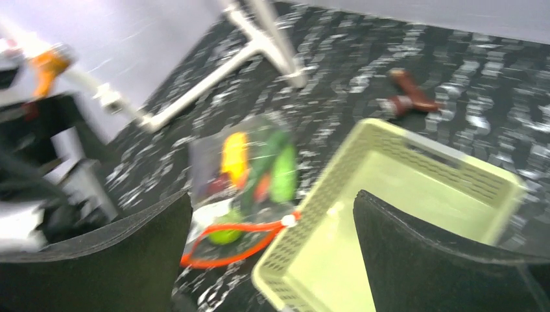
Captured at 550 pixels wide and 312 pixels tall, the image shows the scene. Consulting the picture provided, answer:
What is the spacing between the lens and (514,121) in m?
0.422

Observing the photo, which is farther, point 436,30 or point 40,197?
point 436,30

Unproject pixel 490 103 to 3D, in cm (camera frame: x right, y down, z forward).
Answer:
(34.6, -8.9, 44.8)

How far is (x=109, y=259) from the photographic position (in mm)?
75

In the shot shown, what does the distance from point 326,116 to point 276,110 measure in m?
0.118

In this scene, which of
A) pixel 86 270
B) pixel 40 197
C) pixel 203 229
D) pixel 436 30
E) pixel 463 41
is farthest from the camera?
pixel 436 30

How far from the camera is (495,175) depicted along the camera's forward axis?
0.328 meters

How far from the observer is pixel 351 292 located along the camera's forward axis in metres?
0.406

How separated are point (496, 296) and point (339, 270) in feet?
1.314

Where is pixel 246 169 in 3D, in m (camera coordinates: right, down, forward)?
(-0.051, 0.020, 0.499)

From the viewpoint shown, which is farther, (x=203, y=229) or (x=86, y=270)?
(x=203, y=229)

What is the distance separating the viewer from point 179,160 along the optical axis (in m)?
0.676

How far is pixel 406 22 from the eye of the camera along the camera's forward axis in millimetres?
590

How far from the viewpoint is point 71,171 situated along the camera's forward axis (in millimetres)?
841

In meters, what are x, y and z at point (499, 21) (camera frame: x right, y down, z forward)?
(0.385, -0.236, 0.478)

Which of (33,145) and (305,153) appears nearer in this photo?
(33,145)

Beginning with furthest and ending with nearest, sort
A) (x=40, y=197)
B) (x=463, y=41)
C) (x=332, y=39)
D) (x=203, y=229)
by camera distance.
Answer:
1. (x=332, y=39)
2. (x=463, y=41)
3. (x=203, y=229)
4. (x=40, y=197)

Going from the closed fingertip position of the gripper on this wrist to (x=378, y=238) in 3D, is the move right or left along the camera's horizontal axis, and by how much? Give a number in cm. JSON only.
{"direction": "right", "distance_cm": 4.3}

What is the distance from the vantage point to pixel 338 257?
434 millimetres

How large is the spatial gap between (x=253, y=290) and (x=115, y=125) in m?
0.660

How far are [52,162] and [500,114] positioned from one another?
2.195 feet

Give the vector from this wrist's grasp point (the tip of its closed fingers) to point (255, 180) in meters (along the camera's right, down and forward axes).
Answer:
(-0.031, 0.017, 0.325)

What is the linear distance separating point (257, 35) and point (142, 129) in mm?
412

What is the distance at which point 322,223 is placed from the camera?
1.529ft

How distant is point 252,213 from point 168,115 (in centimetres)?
43.1

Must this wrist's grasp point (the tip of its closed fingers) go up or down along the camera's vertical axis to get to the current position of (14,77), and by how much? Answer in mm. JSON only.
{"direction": "up", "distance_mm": 115}

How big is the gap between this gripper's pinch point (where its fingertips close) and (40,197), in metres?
0.320
